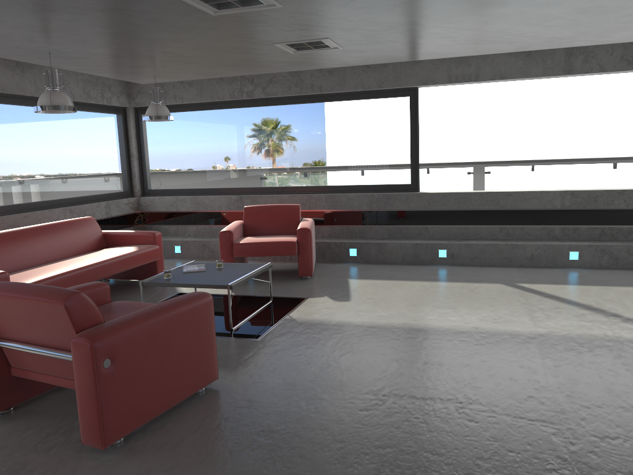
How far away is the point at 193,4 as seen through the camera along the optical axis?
3.83 m

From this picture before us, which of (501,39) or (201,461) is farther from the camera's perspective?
(501,39)

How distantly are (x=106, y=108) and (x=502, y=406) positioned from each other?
24.8 feet

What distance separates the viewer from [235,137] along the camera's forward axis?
8.81m

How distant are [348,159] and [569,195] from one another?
311cm

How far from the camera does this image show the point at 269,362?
4.23 metres

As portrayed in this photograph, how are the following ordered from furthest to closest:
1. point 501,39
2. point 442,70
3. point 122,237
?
point 442,70 > point 122,237 > point 501,39

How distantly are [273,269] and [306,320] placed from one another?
2.52 metres

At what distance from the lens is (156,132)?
30.2ft

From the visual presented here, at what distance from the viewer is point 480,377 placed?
12.4 feet

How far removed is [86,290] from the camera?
4010 mm

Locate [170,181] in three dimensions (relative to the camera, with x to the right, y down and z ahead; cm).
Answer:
(-247, -95, 927)

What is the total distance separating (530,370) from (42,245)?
521cm

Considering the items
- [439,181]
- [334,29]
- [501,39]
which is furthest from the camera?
[439,181]

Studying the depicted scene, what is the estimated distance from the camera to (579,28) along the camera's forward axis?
16.8 feet

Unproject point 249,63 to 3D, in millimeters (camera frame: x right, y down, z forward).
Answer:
(-778, -2018, 6357)

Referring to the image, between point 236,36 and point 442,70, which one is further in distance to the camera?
point 442,70

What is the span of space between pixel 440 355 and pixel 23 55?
4.83 m

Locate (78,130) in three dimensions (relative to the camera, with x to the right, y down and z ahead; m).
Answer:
(-3.53, -1.59, 8.13)

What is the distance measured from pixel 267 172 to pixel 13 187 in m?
3.57

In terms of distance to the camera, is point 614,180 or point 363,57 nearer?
point 363,57

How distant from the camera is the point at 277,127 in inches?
337

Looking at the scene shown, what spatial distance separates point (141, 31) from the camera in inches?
180
